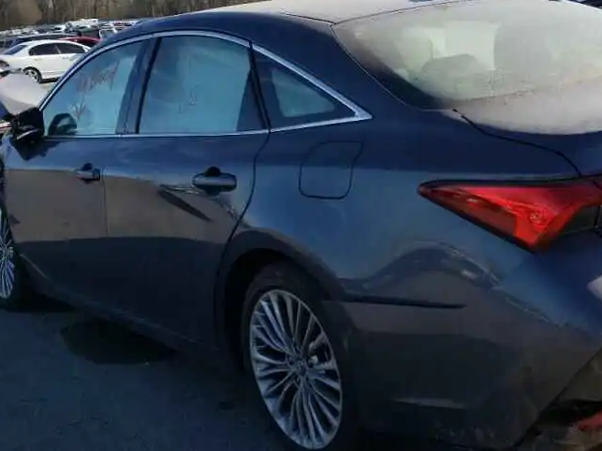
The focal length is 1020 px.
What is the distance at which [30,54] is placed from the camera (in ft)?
99.8

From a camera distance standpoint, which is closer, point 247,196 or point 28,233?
point 247,196

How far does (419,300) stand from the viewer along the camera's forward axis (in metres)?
3.01

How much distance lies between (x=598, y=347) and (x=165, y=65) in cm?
254

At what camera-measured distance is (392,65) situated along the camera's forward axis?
3.49 m

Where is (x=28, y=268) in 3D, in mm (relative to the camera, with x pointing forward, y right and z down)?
(5846, -1501, 236)

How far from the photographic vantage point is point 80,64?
5358 mm

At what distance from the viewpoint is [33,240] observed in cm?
567

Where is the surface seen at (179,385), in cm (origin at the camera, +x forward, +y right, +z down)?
(475, -55, 74)

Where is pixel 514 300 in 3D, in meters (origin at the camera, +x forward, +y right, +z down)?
(2.75, 0.58, 0.21)

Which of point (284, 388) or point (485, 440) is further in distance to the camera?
point (284, 388)

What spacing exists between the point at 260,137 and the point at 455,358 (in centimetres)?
124

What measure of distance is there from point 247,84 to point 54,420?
67.5 inches

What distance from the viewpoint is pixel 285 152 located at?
3.60 m

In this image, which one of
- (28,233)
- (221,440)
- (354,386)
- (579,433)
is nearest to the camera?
(579,433)

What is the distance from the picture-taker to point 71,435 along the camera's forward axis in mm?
4340

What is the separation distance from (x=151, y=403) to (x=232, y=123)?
1383 mm

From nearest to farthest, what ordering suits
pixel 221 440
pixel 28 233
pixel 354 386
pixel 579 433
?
pixel 579 433 < pixel 354 386 < pixel 221 440 < pixel 28 233

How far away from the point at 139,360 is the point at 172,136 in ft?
4.40

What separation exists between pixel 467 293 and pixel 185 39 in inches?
80.5

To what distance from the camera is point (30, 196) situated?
5.61 m

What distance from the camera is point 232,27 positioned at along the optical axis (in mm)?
4111

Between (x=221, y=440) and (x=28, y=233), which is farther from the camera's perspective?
(x=28, y=233)
